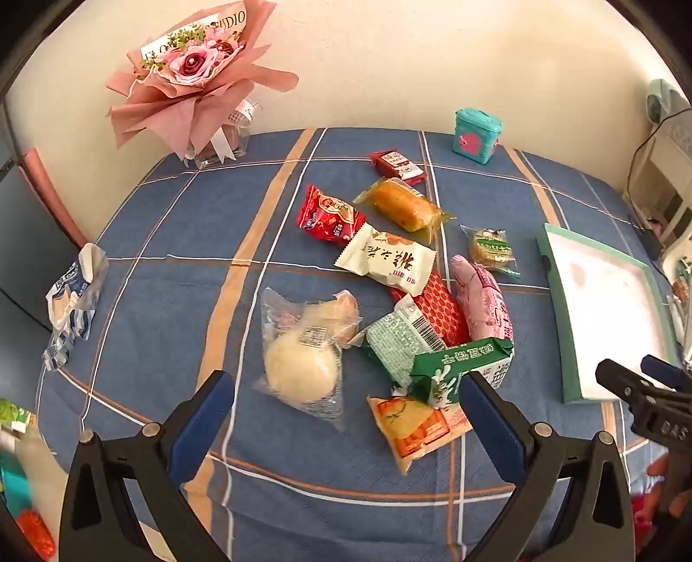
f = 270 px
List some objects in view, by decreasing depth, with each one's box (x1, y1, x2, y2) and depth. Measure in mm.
1. red snack packet: [370, 149, 426, 186], 351 mm
2. teal plastic container: [452, 108, 503, 164], 351 mm
3. yellow packaged bread: [353, 178, 454, 244], 290 mm
4. red snack packet: [296, 184, 365, 246], 267 mm
5. green snack packet: [469, 229, 520, 279], 264 mm
6. beige snack packet: [334, 223, 436, 297], 248 mm
7. red snack packet: [388, 270, 471, 347], 245 mm
8. pink snack package: [451, 255, 513, 342], 211 mm
9. green snack packet: [349, 294, 446, 389], 208 mm
10. round bread in plastic: [265, 329, 340, 404], 172 mm
11. yellow packaged bread: [368, 396, 472, 475], 169 mm
12. green snack box: [408, 338, 513, 408], 153 mm

